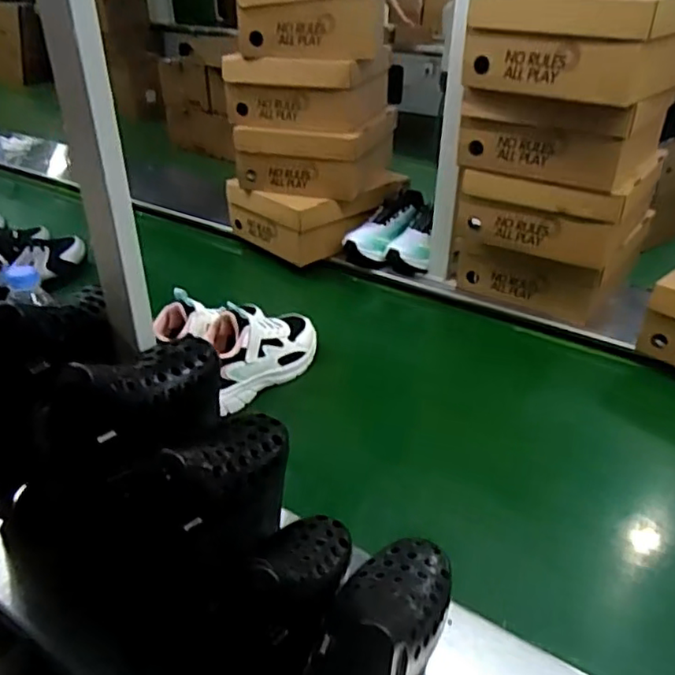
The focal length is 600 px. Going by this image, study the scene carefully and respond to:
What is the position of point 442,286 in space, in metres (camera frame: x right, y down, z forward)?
(0.199, -0.096, 1.131)

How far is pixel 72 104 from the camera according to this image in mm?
459

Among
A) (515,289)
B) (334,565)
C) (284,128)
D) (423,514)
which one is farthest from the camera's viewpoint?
(284,128)

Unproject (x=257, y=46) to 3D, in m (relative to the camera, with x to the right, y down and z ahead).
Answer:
(-0.138, -0.501, 1.054)

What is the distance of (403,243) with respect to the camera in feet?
3.75

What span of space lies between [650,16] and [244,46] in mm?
651

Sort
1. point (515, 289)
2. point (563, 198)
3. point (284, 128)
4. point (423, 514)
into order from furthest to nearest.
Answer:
point (284, 128) > point (515, 289) > point (563, 198) > point (423, 514)

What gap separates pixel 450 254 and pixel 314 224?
26.0cm

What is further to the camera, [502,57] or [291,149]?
[291,149]

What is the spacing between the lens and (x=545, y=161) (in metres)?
0.84

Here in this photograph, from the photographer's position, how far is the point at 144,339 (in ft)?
1.81

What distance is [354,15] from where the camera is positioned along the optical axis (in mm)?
1013

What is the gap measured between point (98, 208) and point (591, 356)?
71.2 cm

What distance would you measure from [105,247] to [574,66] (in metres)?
0.60

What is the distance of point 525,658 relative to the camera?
1.596 feet

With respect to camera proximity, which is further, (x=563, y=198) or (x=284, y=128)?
(x=284, y=128)

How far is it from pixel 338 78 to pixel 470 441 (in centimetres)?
67.1

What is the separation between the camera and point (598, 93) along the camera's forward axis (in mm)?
746

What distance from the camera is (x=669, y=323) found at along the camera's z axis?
851mm

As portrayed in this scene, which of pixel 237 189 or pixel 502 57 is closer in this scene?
pixel 502 57

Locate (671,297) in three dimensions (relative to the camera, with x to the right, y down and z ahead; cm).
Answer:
(47.2, -5.6, 83.3)

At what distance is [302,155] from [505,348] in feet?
1.71

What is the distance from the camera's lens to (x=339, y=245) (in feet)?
3.91
